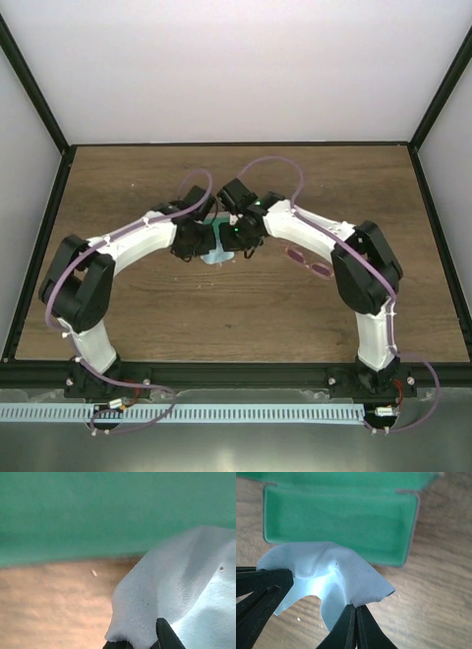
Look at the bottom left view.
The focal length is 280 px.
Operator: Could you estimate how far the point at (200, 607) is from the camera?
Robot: 0.119 m.
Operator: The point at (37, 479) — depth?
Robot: 0.128 m.
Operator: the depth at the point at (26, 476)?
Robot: 0.127 m.
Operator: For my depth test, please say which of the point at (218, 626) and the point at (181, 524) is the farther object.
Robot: The point at (181, 524).
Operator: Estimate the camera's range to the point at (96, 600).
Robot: 0.148 m.
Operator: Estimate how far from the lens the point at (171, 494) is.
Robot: 0.137 m.
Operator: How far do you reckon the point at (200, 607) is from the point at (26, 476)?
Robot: 0.096 m.
